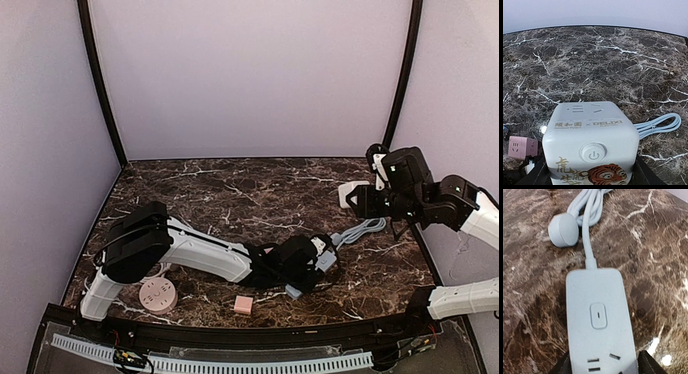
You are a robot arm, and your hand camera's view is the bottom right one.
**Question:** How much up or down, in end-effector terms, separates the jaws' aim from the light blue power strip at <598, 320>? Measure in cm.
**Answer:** 2.9 up

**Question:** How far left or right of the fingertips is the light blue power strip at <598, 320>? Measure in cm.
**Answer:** 0.7 left

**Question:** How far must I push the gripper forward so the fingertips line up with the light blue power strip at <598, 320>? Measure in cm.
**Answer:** 0.9

